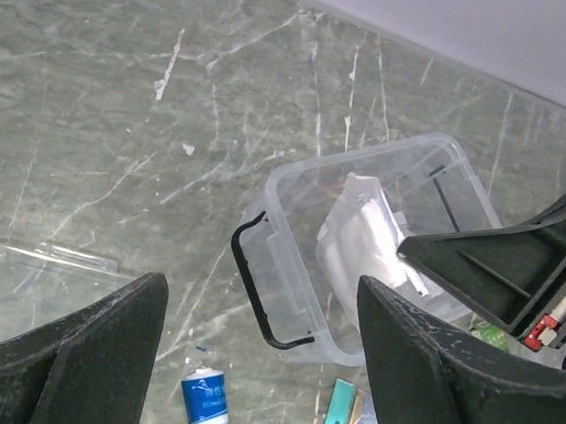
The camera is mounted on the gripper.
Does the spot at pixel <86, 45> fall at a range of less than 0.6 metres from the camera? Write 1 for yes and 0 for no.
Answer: 1
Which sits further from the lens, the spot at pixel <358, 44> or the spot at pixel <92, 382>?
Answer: the spot at pixel <358, 44>
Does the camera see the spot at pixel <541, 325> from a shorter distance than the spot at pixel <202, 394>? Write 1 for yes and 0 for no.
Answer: 1
